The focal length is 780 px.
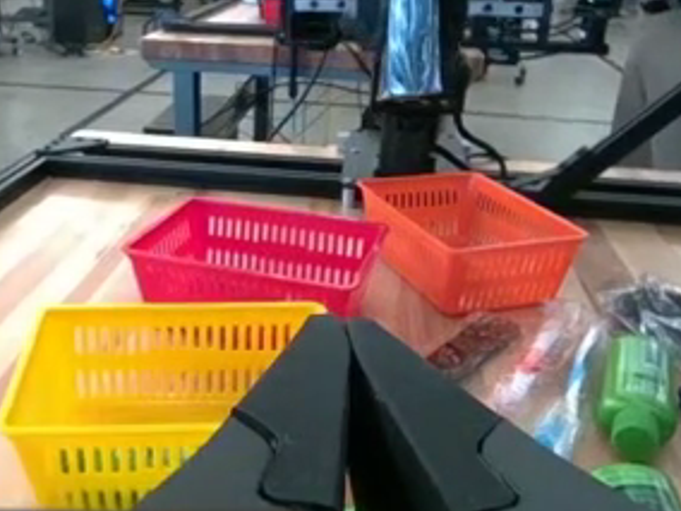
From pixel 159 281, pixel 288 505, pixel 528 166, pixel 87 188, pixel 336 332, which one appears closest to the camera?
pixel 288 505

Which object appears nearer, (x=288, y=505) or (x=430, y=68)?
(x=288, y=505)

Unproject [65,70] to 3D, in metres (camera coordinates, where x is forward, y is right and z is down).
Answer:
(4.566, -1.679, -1.126)

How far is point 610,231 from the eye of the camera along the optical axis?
2.503ft

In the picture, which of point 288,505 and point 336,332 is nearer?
point 288,505

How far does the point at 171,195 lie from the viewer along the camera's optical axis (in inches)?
30.73

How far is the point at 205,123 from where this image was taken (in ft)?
6.74

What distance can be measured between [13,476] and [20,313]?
18.1 centimetres

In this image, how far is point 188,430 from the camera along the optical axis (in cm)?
32.8

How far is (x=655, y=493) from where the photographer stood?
36.6cm

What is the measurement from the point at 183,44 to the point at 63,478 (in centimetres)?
157.3

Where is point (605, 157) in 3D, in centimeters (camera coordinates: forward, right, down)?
(77.7, 25.5, -9.6)

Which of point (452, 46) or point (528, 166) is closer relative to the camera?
point (452, 46)

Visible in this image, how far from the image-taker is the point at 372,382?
8.4 centimetres

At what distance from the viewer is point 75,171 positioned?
0.81m

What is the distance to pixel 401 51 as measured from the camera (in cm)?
51.3

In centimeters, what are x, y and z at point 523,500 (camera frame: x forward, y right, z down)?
(6.1, 1.4, 1.9)

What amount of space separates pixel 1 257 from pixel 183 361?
0.880 feet

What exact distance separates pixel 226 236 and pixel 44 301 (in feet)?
0.47

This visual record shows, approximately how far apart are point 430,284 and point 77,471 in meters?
0.31

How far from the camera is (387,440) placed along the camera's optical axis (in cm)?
7.8

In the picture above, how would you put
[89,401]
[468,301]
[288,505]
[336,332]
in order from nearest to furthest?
[288,505] → [336,332] → [89,401] → [468,301]

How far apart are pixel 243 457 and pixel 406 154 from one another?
68.5cm
